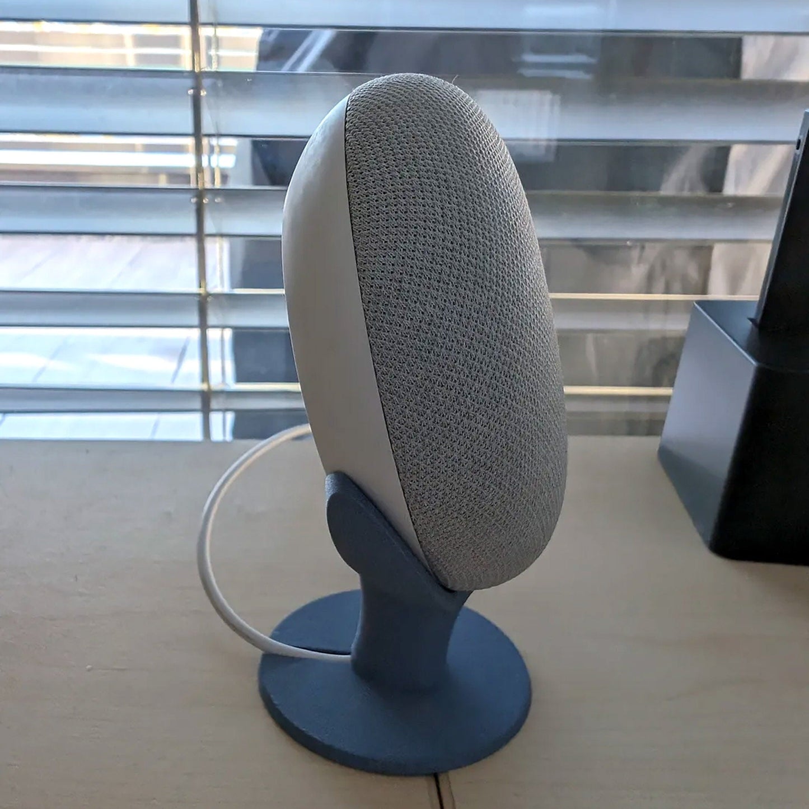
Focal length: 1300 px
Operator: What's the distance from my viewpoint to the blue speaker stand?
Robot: about 252 mm
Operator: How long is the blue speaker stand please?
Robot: about 61 mm
